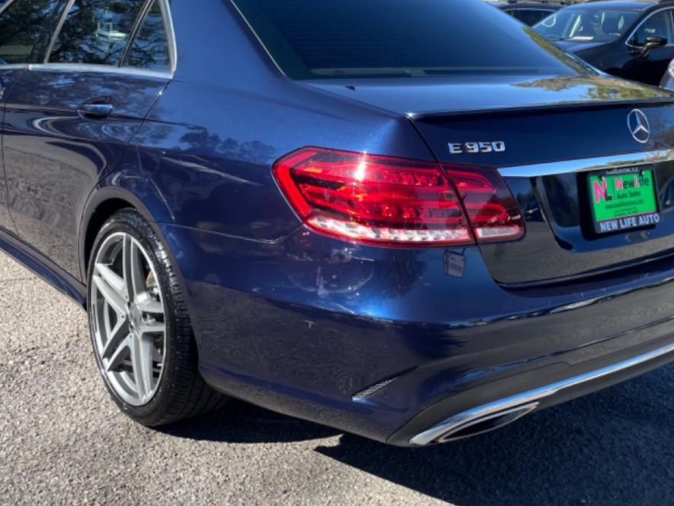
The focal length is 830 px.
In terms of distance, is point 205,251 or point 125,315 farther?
point 125,315

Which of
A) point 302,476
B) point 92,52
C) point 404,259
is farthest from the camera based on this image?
point 92,52

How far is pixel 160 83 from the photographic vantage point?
2.85m

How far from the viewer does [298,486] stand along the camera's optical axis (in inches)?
106

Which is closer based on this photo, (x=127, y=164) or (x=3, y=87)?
(x=127, y=164)

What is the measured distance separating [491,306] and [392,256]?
0.98ft

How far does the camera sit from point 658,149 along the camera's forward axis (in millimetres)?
2603

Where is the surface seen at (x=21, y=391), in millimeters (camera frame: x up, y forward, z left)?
(-528, 3188, 1203)

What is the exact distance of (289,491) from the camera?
2.66 m

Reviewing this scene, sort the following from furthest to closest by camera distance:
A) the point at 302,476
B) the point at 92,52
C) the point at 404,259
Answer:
the point at 92,52 → the point at 302,476 → the point at 404,259

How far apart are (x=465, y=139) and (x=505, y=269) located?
0.36 meters

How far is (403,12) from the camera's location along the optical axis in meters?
3.30

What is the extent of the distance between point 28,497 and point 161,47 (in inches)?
61.3

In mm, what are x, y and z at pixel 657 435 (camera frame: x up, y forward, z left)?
(-665, 3111, -1175)

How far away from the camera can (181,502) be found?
257 centimetres

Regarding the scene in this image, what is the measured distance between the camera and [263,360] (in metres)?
2.42

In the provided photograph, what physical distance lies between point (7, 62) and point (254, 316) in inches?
92.2

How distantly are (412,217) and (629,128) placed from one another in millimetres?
843

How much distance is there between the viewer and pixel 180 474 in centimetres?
271

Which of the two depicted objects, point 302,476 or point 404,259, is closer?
point 404,259

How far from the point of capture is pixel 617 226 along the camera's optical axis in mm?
2484

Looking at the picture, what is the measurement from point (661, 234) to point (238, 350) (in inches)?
53.8

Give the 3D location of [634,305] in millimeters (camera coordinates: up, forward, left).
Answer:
(-154, 2499, -881)
